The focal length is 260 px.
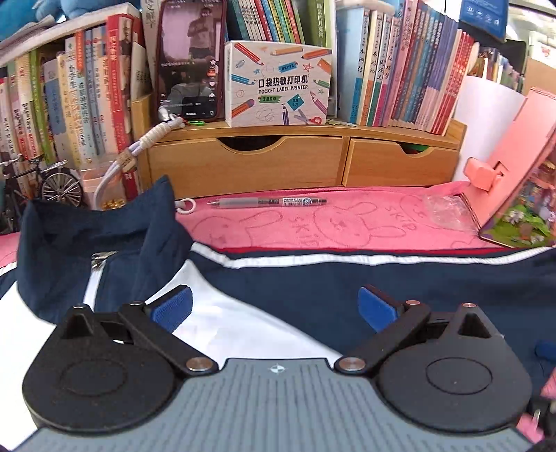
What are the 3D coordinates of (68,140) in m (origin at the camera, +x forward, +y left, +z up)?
(0.237, 0.264, 0.107)

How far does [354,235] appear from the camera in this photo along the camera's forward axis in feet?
0.873

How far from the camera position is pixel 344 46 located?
0.276 metres

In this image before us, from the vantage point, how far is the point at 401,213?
12.12 inches

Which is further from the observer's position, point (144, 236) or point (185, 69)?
point (185, 69)

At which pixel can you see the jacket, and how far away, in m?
(400, 289), 0.191 m

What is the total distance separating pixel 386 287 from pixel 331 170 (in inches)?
6.87

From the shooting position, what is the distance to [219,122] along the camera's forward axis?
0.277m

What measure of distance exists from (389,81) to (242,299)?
1.074 ft

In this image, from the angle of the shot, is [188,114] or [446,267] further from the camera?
[188,114]

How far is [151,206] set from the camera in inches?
7.74

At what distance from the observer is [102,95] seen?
22.0cm

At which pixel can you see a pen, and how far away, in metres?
(268, 202), 0.296 metres

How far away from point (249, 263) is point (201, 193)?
0.402 feet

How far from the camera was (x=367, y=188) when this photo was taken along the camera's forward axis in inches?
13.40

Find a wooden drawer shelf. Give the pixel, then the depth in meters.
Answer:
(295, 163), 0.300 meters

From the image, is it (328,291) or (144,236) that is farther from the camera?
(144,236)

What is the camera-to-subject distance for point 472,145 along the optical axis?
33.2 cm

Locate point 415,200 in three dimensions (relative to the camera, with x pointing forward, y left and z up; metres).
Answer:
(0.333, -0.198, 0.035)

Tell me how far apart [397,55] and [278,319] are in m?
0.354
